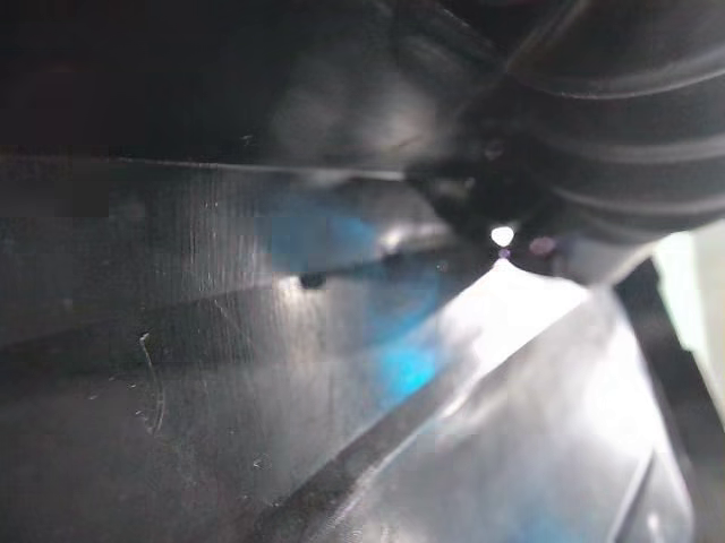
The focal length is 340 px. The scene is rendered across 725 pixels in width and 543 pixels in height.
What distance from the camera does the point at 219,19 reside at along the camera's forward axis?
0.243 feet

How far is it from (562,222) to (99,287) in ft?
0.51

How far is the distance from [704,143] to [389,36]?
0.224ft

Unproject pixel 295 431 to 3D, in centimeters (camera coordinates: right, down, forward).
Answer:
(-2.6, 5.1, 11.7)

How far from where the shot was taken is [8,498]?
69 millimetres

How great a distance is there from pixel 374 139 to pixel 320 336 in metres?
0.07

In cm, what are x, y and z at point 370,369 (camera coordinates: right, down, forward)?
(-0.1, 3.4, 13.1)

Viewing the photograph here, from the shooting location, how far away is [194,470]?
0.339 ft

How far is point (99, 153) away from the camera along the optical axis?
88mm

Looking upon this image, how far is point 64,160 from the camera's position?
84 mm

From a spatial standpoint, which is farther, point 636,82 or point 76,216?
point 76,216

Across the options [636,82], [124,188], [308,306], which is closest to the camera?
[636,82]

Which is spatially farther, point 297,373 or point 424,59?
point 297,373

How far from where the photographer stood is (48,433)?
0.308ft

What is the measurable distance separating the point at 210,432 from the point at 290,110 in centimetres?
10.2

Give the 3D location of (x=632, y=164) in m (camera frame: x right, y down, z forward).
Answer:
(0.065, -0.029, 0.086)

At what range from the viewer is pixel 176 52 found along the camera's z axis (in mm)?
73

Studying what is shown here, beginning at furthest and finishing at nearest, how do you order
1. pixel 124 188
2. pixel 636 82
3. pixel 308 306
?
pixel 308 306 > pixel 124 188 > pixel 636 82

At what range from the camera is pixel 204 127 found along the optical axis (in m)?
0.10

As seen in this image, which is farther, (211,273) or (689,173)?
(211,273)

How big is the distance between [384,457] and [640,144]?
116 mm

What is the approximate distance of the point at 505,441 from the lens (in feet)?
0.50

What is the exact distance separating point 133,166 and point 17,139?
0.03m
